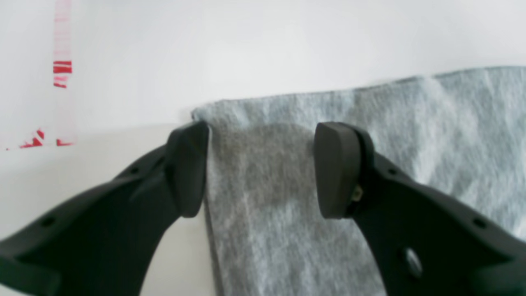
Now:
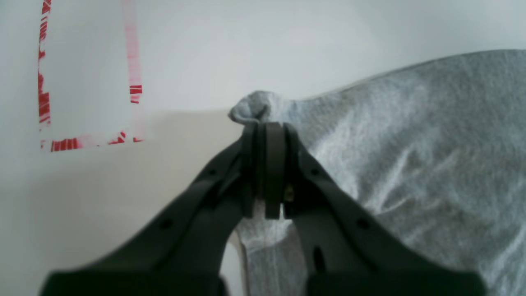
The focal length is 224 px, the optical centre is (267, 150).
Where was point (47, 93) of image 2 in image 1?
out of view
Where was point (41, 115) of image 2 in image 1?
out of view
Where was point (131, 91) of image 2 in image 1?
[56, 70]
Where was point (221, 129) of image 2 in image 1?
hidden
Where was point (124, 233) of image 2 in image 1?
hidden
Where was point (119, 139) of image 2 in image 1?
[35, 142]
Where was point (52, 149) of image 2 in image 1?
out of view
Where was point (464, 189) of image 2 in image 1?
hidden
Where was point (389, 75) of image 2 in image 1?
[396, 82]
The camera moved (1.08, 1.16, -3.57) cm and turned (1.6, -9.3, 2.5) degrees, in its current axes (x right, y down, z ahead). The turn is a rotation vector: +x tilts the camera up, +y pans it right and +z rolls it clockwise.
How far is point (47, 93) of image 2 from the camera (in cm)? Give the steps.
Match in image 1: out of view, so can't triangulate
Depth ≈ 17.4 cm
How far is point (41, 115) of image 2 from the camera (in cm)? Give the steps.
Match in image 1: out of view, so can't triangulate
Depth ≈ 17.3 cm
